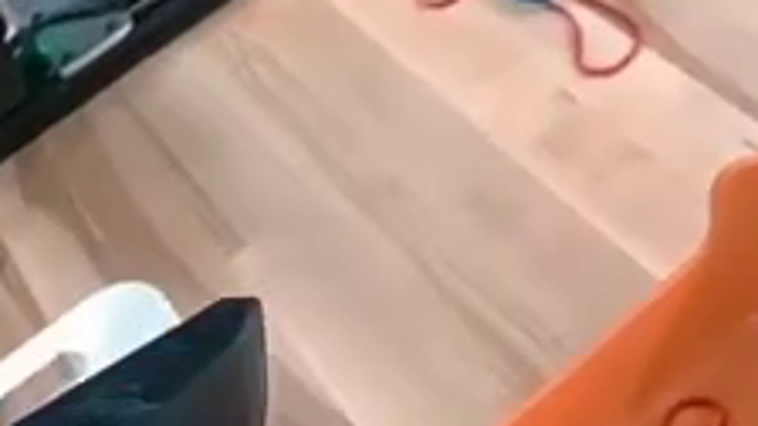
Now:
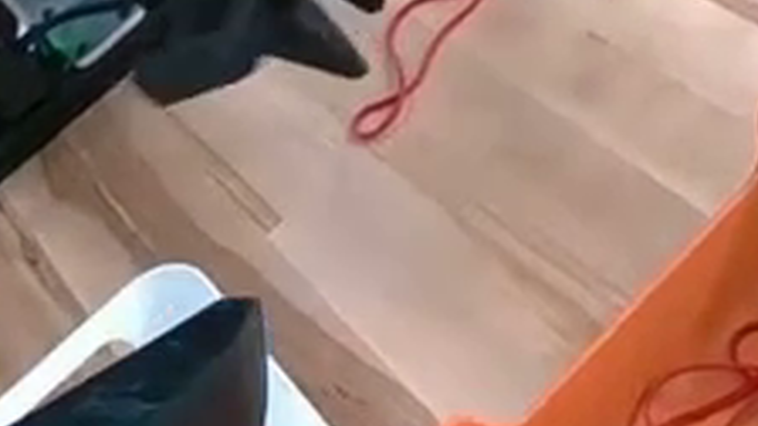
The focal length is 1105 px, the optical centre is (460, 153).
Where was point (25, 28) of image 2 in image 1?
[13, 31]
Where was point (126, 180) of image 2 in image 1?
[98, 192]
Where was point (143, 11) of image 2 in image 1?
[131, 25]
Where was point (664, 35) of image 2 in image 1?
[633, 100]
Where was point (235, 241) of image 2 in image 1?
[197, 264]
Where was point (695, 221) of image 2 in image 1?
[644, 285]
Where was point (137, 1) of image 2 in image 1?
[125, 15]
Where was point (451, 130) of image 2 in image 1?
[419, 172]
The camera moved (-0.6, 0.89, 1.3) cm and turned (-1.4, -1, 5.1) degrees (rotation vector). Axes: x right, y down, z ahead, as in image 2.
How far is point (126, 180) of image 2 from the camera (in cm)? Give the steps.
In image 1: (98, 192)
Lens distortion: small
Without the rotation = (98, 192) rotated by (1.4, 1, -5.1) degrees = (123, 196)
Parallax in y = 196 - 180 = 16 px
Pixels from centre = 196 - 153 = 43 px
Depth = (focal length * move down - pixels from centre * move ahead) / parallax = (1105 * 0.89 - 43 * 1.3) / 16 = (983.45 - 55.9) / 16 = 927.55 / 16 = 58.0 cm
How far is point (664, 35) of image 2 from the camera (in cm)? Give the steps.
In image 1: (633, 100)
Lens distortion: small
Without the rotation = (633, 100) rotated by (1.4, 1, -5.1) degrees = (646, 57)
Parallax in y = 57 - 35 = 22 px
Pixels from centre = 57 - 153 = -96 px
Depth = (focal length * move down - pixels from centre * move ahead) / parallax = (1105 * 0.89 - (-96) * 1.3) / 22 = (983.45 - (-124.8)) / 22 = 1108.25 / 22 = 50.4 cm
